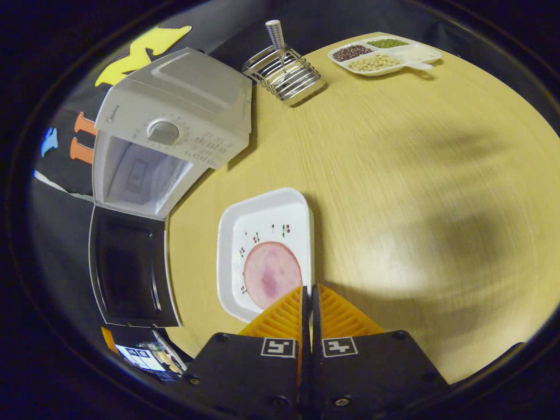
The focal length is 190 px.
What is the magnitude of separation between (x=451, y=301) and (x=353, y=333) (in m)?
0.083

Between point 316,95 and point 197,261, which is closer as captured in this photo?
point 316,95

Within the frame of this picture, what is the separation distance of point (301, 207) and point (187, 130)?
0.596 feet

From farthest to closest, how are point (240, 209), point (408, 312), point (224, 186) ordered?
point (224, 186) → point (240, 209) → point (408, 312)

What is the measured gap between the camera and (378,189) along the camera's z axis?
13.4cm

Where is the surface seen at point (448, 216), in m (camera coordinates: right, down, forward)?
(0.118, 0.004, 0.093)

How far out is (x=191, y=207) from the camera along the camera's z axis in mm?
380

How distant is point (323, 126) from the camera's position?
0.189m

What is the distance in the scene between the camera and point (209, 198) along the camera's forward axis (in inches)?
12.92

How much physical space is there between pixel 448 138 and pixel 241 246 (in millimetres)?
253

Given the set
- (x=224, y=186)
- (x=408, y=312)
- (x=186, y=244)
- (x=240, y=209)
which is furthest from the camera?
(x=186, y=244)

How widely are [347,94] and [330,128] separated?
6.3cm

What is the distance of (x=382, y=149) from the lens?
0.138m

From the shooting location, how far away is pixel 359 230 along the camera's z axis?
0.139 metres

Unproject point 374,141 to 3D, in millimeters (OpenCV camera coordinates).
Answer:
(84, -72, 145)

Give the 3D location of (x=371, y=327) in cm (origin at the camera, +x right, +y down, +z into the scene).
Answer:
(4.7, 7.2, 7.3)

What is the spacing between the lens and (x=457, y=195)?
3.53 inches

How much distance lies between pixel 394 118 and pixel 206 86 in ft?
0.884

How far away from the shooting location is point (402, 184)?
12.2cm

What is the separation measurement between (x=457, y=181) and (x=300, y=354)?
161 mm

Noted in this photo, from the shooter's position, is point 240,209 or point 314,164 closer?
point 314,164

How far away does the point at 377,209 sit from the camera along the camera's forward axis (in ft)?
0.434

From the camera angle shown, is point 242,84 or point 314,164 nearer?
point 314,164
